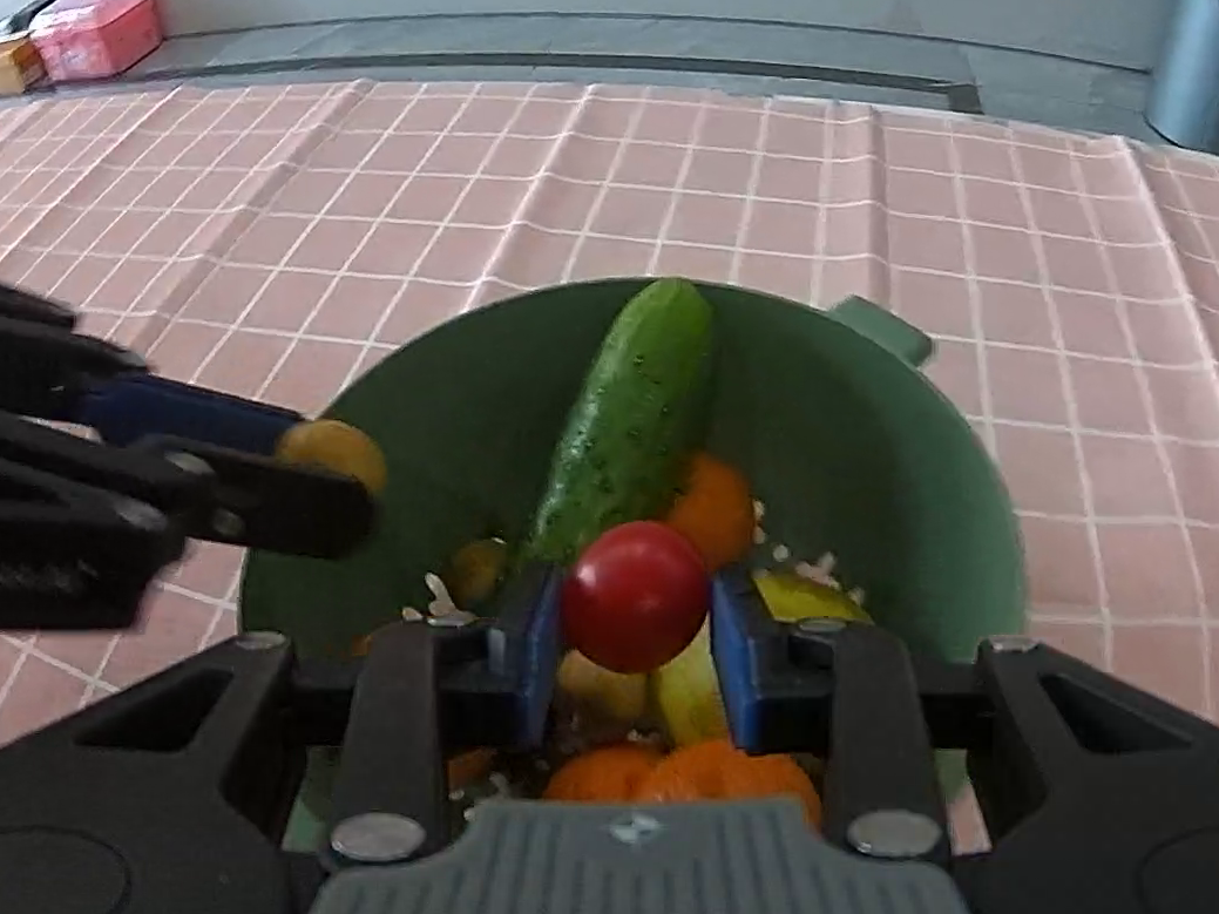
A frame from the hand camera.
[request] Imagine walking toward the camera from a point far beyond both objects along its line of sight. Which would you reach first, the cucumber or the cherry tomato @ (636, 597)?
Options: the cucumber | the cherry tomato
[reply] the cucumber
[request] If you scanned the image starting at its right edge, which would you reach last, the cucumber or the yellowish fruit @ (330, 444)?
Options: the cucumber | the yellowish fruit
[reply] the yellowish fruit
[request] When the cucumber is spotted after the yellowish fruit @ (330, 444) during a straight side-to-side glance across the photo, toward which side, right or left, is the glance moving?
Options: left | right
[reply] right
